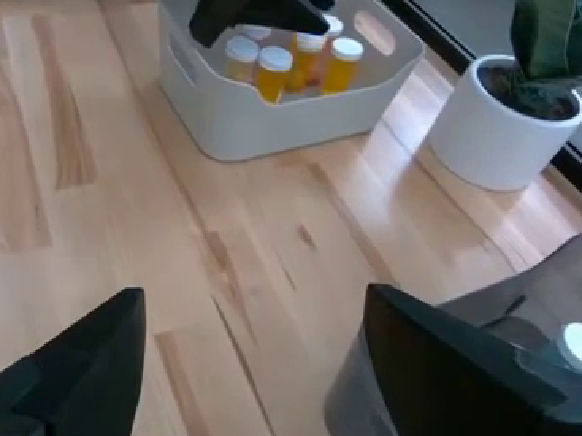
The range from the camera to point (351, 303) is 35.1 centimeters.
The camera is separated from point (70, 283) by 30.4 centimeters.
Judging by eye, point (97, 3) is 51.6 centimeters from the camera.
For point (165, 154) versus point (119, 433), closer to the camera is point (119, 433).
Between point (218, 133) and point (325, 54), the one closer to the camera is point (218, 133).
A string stretched from point (165, 154) to point (351, 303) would measure 18.0 centimeters.
Going straight from point (218, 133) to point (119, 433) covers 32.2 centimeters.
